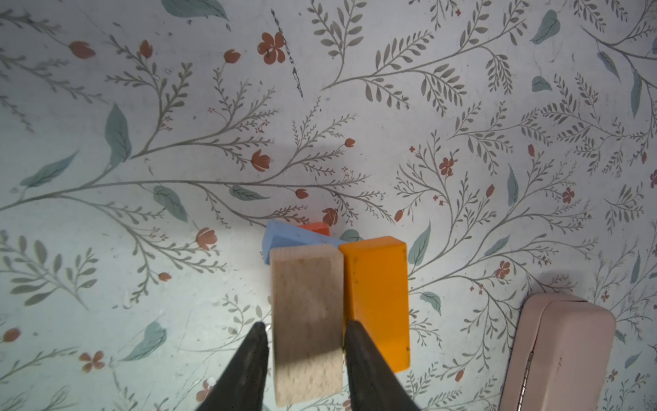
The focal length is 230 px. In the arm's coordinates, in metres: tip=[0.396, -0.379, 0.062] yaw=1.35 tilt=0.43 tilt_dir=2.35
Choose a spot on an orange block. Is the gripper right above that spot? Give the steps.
Orange block: pixel (375, 259)
Going straight down, the gripper lands at: (306, 335)
Gap right in the image: about 0.031 m
Gap up in the image: about 0.026 m
Image right, in the arm's axes = (cos(yaw), sin(yaw)) = (cos(1.35), sin(1.35)) = (0.219, 0.976)
Image up, in the arm's axes = (-sin(yaw), cos(yaw)) = (-0.976, 0.219)
Move = gap right * image right + gap up * image up = 0.031 * (0.219, 0.976) + 0.026 * (-0.976, 0.219) = (-0.019, 0.036) m
New position = tip + move = (0.396, -0.379) + (-0.019, 0.036) = (0.377, -0.343) m
Length of the move = sqrt((-0.019)^2 + 0.036^2) = 0.041 m
Lined up (within 0.02 m)? 0.041 >= 0.02, so no
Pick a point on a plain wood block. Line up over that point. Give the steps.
Plain wood block: pixel (306, 267)
Going straight down, the gripper lands at: (306, 335)
Gap right in the image: about 0.000 m
Gap up in the image: about 0.027 m
Image right, in the arm's axes = (cos(yaw), sin(yaw)) = (cos(1.35), sin(1.35)) = (0.219, 0.976)
Image up, in the arm's axes = (-sin(yaw), cos(yaw)) = (-0.976, 0.219)
Move = gap right * image right + gap up * image up = 0.000 * (0.219, 0.976) + 0.027 * (-0.976, 0.219) = (-0.026, 0.006) m
New position = tip + move = (0.396, -0.379) + (-0.026, 0.006) = (0.370, -0.373) m
Length of the move = sqrt((-0.026)^2 + 0.006^2) = 0.027 m
Lined up before the move (within 0.02 m)? 0.027 >= 0.02, so no
